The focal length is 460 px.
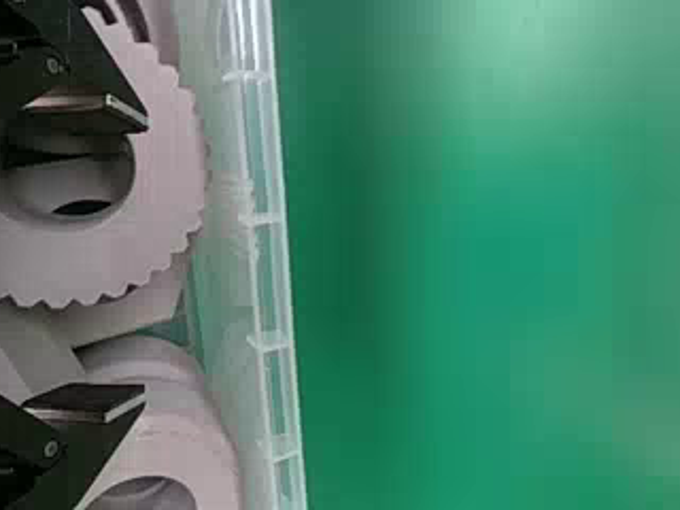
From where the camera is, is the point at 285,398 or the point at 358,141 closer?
the point at 285,398

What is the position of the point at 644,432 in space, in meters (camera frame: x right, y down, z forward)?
(0.394, 0.230, 0.576)

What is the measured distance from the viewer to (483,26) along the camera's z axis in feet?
1.232

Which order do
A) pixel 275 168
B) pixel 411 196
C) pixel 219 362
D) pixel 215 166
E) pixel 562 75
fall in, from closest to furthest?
pixel 275 168 < pixel 215 166 < pixel 219 362 < pixel 411 196 < pixel 562 75

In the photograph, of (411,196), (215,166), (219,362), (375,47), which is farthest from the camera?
(411,196)

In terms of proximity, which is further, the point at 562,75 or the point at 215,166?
the point at 562,75

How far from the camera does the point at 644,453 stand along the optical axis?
584 millimetres

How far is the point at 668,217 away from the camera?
0.524 metres

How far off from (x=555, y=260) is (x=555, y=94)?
0.521 ft

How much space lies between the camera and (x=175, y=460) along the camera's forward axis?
0.200 metres

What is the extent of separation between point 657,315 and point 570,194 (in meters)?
0.230

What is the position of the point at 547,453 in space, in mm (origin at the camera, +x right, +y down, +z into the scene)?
(229, 220, 496)

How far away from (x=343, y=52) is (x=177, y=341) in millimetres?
228

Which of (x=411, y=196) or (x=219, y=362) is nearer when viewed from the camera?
(x=219, y=362)

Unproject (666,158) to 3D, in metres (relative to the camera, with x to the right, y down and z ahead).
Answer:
(0.369, -0.109, 0.506)

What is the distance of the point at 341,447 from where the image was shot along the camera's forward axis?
38.1 cm

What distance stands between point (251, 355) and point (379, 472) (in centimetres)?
27.7

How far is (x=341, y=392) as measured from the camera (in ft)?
1.223

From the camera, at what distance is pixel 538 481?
1.633 feet

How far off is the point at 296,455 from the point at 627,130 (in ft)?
1.569

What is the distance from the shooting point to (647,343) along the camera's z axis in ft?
1.793

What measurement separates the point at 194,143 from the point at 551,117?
36.7 cm

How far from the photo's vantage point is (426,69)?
0.359 m
